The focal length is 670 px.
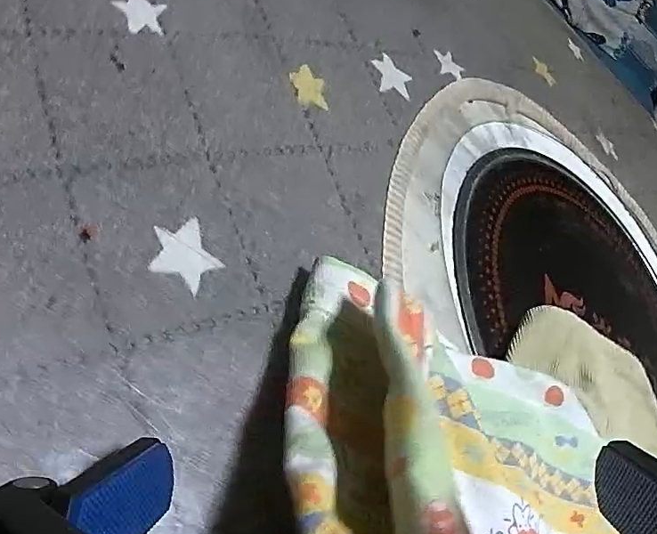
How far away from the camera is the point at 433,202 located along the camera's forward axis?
0.940 ft

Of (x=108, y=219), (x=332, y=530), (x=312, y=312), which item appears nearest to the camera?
(x=332, y=530)

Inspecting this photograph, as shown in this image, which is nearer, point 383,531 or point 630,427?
point 383,531

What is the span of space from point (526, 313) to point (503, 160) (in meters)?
0.095

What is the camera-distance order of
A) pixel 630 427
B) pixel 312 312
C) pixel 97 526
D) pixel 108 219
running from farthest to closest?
pixel 630 427
pixel 312 312
pixel 108 219
pixel 97 526

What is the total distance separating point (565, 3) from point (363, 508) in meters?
1.825

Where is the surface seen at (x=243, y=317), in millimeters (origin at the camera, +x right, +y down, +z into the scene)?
(-25, 15, 196)

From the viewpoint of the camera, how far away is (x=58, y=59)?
0.193 m

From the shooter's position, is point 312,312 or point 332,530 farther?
point 312,312

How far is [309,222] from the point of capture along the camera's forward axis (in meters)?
0.231

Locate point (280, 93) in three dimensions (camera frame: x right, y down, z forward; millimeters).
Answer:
(-19, -68, 253)

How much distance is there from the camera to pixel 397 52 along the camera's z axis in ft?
1.064

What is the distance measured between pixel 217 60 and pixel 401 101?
0.101m

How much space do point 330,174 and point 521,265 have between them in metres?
0.119

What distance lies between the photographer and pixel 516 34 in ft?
1.464

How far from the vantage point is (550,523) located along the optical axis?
8.17 inches

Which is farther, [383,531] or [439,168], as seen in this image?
[439,168]

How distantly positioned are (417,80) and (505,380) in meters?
0.167

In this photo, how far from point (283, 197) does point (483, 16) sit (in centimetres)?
27.2

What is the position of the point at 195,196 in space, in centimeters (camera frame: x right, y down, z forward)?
(-4.2, -2.2, 20.5)

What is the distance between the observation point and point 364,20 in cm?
31.7

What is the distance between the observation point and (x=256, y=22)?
263mm

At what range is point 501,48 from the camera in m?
0.415
